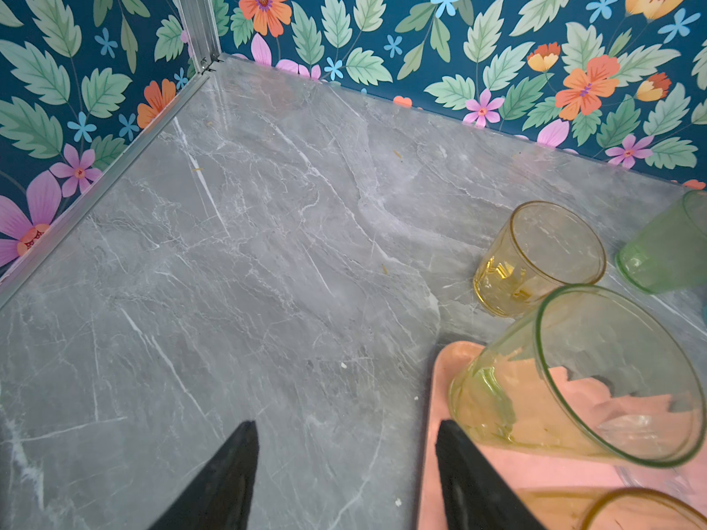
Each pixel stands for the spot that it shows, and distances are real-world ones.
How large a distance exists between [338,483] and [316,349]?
9.9 cm

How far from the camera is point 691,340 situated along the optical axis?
33.9cm

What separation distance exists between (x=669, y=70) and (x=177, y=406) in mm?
689

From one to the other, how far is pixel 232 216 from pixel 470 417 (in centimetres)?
29.9

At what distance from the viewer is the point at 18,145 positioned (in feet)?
1.002

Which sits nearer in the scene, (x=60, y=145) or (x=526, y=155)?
(x=60, y=145)

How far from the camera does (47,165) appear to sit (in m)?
0.336

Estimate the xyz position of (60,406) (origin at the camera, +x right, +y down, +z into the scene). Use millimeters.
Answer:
(-228, 103, 227)

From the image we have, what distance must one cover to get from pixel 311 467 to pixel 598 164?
1.872ft

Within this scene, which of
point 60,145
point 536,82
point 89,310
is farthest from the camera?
point 536,82

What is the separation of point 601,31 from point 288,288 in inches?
19.92

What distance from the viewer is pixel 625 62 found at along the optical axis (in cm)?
41.2

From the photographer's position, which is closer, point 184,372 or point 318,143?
point 184,372

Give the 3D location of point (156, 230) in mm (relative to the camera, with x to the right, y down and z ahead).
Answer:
(-210, -35, 315)

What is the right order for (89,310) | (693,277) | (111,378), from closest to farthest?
(111,378)
(89,310)
(693,277)

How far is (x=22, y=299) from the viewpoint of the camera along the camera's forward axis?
0.863 feet

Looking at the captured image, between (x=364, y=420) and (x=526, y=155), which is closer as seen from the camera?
(x=364, y=420)

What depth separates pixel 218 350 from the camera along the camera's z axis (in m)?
0.263

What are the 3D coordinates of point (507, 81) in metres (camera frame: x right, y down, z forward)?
(0.235, -0.263, 0.460)

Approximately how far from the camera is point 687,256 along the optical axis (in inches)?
11.92

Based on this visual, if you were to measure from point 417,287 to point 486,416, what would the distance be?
0.460ft

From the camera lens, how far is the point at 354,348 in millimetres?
281

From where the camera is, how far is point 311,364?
0.880 ft
